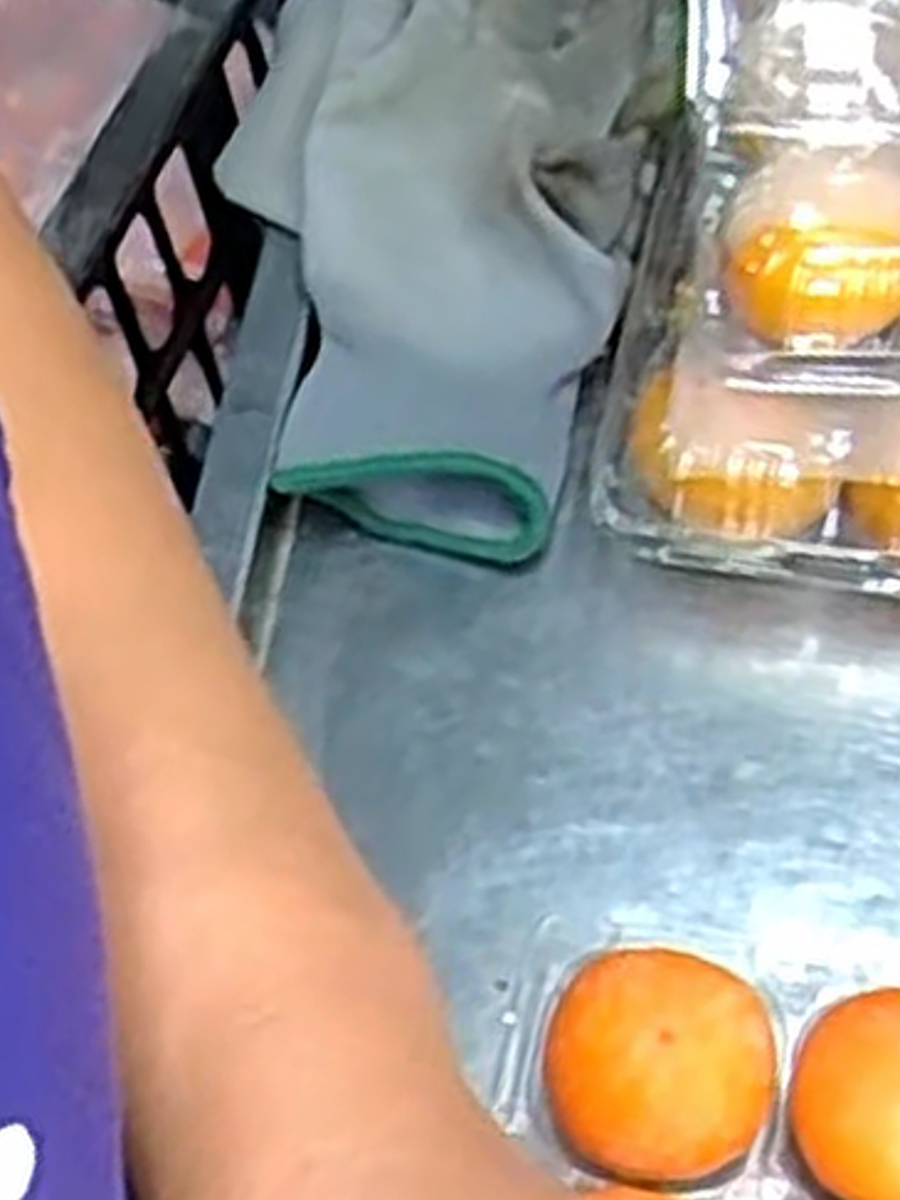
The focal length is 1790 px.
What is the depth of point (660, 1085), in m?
0.357
